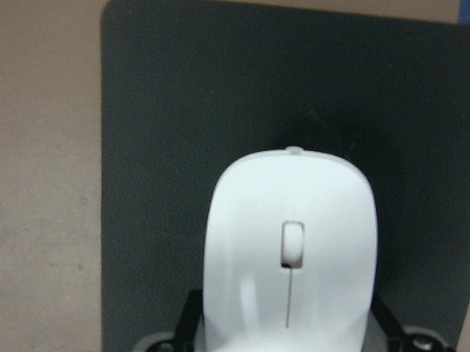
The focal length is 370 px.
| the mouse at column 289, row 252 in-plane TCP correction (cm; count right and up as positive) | (0, 3) |
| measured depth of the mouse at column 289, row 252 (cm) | 14 |
